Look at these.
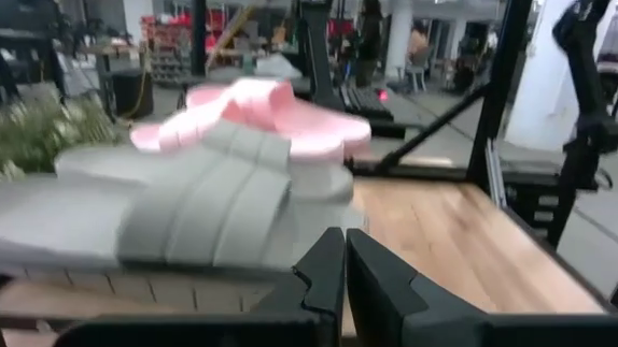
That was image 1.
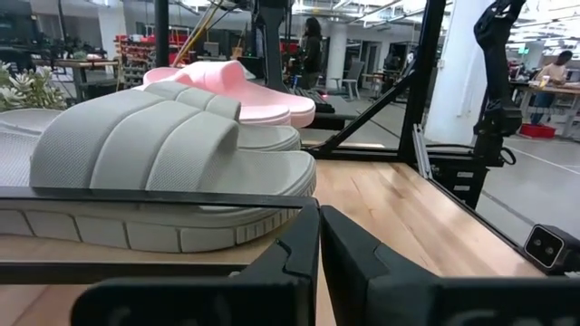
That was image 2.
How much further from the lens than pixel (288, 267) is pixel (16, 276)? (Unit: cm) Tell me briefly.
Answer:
Just about 7.5 centimetres.
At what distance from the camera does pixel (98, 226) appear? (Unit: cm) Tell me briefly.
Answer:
14.1 centimetres from the camera.
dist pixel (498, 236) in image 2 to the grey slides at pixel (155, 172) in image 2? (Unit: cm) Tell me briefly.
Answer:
Around 51.1 centimetres, point to point.
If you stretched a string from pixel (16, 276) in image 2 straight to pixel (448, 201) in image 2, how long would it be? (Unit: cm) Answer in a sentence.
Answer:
I get 61.3 centimetres.
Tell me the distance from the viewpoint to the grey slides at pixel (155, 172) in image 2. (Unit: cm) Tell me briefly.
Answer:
Close to 13.8 centimetres.
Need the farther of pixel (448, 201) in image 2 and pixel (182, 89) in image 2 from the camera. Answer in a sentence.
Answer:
The farther one is pixel (448, 201) in image 2.
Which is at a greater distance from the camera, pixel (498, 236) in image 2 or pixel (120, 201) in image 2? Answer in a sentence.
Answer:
Pixel (498, 236) in image 2 is deeper.
